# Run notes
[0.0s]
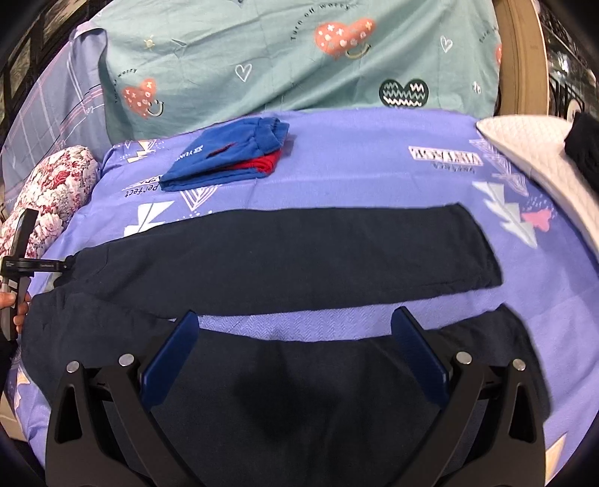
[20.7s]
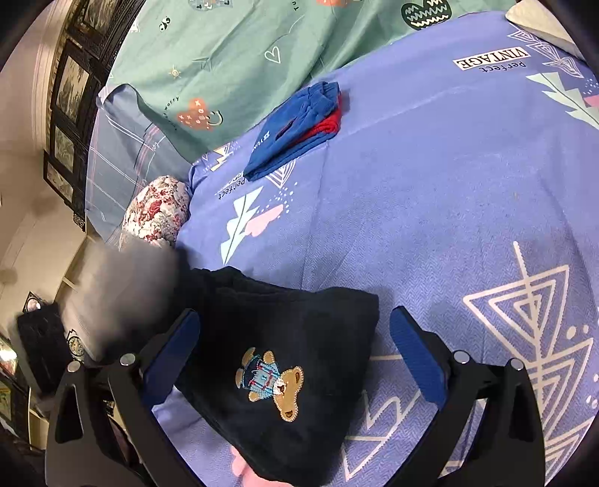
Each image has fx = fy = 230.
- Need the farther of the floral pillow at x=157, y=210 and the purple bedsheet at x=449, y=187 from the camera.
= floral pillow
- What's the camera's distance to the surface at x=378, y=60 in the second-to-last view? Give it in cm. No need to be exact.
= 41
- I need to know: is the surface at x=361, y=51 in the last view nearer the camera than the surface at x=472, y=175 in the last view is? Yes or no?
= no
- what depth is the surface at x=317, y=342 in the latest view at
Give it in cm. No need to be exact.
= 14
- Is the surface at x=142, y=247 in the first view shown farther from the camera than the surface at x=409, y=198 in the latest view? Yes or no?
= yes
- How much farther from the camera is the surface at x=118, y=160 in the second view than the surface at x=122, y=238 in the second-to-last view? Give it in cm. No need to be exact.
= 49
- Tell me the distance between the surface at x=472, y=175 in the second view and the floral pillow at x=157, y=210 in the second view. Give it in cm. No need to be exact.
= 84
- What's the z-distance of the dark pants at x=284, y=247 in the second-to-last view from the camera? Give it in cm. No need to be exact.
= 24
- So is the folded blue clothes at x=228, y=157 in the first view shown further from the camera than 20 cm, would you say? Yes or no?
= yes
